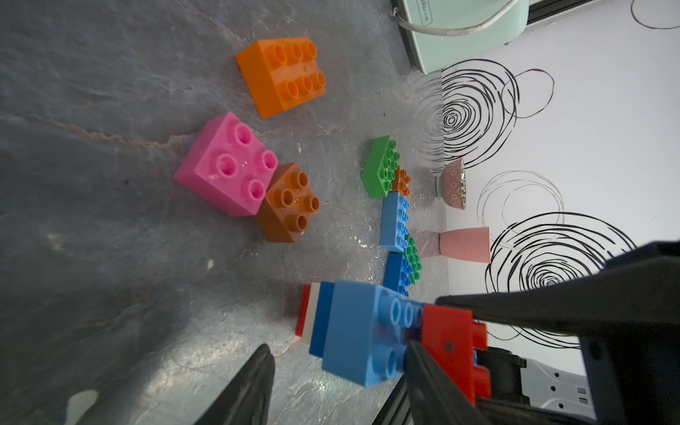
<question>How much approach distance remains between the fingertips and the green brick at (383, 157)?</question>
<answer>0.190 meters in the pointing direction.</answer>
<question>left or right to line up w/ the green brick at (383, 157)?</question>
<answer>It's right for the green brick at (383, 157).</answer>
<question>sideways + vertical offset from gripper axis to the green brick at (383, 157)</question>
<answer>Shift 0.050 meters right and 0.025 meters up.</answer>
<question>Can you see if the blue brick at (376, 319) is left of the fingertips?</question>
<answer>no</answer>
